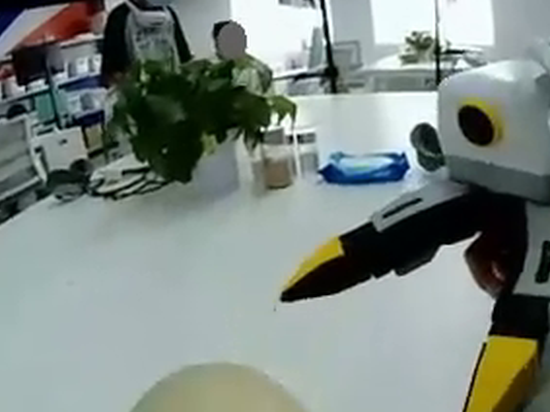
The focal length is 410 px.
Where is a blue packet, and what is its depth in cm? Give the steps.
Pixel: (348, 168)
Edges: (323, 168), (409, 168)
Apparent size = 409 - 323 = 86 px
Physical size ≈ 16.9 cm
Depth = focal length × physical size / apparent size = 410 × 16.9 / 86 = 80.6 cm
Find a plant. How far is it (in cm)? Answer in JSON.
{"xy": [175, 113], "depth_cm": 67.9}
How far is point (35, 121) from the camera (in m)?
3.190
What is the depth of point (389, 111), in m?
1.410
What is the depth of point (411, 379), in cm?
35.0
